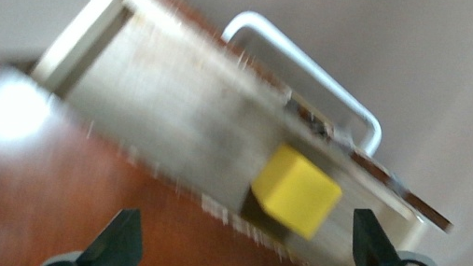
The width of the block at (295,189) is 6.3 centimeters.
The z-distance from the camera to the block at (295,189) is 28.4 centimeters.
